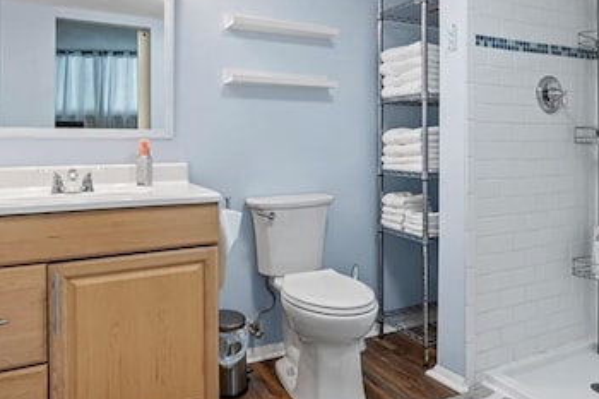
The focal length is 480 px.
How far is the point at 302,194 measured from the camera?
2513mm

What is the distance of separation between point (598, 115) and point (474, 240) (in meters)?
1.06

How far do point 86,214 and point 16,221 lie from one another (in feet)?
0.64

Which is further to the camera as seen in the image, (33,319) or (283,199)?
(283,199)

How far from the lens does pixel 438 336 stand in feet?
7.67

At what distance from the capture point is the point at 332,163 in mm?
2600

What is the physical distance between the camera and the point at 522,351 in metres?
2.36

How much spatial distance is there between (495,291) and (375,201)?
2.65 ft

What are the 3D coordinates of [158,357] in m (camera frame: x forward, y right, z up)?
(1.78, -0.48, -0.54)

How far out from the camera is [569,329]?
2518 millimetres

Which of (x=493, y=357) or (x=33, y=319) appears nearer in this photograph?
(x=33, y=319)

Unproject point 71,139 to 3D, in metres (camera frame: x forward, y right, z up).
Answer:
(2.10, -0.97, 0.27)

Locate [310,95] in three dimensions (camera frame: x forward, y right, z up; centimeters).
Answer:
(251, 7, 56)

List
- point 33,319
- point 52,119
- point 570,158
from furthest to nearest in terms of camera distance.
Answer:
1. point 570,158
2. point 52,119
3. point 33,319

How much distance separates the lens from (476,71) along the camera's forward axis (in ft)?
6.84

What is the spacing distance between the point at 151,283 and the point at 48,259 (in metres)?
0.33

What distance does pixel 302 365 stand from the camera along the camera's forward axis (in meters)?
2.11

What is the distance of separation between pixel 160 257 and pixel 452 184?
130cm

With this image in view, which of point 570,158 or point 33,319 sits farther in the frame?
point 570,158

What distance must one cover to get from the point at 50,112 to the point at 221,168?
0.76 meters

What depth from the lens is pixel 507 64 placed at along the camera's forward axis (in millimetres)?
2172

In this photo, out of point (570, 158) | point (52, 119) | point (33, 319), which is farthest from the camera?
point (570, 158)

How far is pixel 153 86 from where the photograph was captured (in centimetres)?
219
